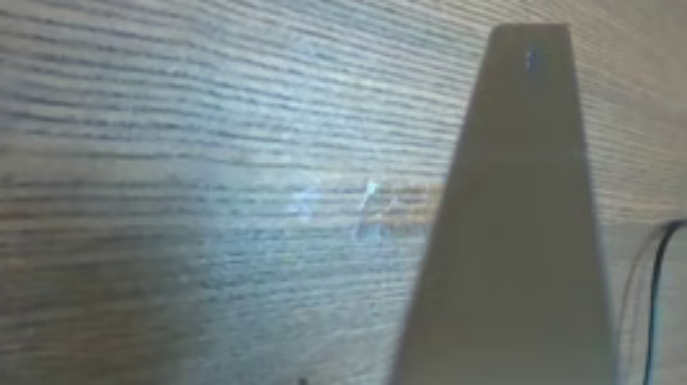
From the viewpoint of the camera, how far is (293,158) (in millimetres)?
218

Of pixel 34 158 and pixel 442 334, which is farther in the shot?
pixel 34 158

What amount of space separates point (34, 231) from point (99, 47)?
0.121 ft

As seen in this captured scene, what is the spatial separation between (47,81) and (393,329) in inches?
5.01

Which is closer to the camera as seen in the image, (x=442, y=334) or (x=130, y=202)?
(x=442, y=334)

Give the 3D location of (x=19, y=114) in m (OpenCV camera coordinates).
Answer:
(-0.056, -0.013, 0.168)

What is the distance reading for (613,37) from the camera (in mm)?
339

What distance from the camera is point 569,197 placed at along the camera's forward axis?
0.232 ft

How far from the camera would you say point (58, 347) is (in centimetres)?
17.8

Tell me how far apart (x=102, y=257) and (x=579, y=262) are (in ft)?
0.449

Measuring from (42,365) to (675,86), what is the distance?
326 millimetres

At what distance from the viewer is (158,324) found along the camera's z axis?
195 mm

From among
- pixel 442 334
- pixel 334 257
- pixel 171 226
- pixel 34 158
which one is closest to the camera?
pixel 442 334

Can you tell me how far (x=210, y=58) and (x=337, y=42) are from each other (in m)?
0.040

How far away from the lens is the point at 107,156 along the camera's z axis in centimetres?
18.1

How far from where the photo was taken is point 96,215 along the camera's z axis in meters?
0.181

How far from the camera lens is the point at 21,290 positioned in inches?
6.76

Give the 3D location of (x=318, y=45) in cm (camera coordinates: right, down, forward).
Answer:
(-0.5, -3.6, 21.9)

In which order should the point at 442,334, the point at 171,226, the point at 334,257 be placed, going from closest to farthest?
the point at 442,334
the point at 171,226
the point at 334,257

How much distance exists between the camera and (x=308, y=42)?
216mm

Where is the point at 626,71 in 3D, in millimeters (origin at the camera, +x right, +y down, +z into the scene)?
(123, -54, 355)

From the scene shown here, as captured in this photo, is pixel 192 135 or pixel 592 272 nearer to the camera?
pixel 592 272

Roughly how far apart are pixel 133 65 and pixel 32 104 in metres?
0.022
